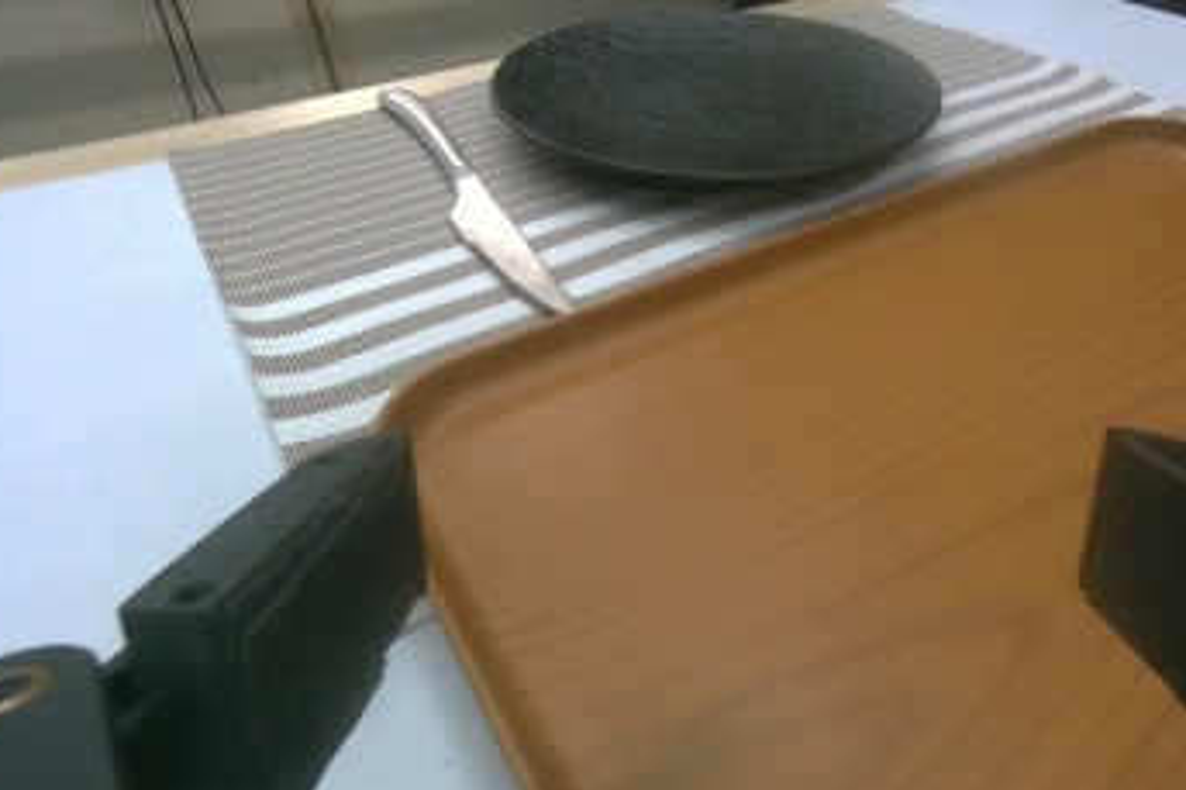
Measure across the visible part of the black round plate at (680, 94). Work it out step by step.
True span: about 20.1 cm
Edge pixels: (494, 96), (939, 96)
Span in pixels = 939 - 494 = 445 px
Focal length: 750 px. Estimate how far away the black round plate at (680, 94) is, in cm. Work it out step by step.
Depth = focal length * true span / span in pixels = 750 * 20.1 / 445 = 33.9 cm
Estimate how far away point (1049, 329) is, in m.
0.246
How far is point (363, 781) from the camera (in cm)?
14.5
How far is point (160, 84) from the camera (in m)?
1.082
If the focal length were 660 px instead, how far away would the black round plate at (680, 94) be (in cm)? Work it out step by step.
Depth = focal length * true span / span in pixels = 660 * 20.1 / 445 = 29.8 cm
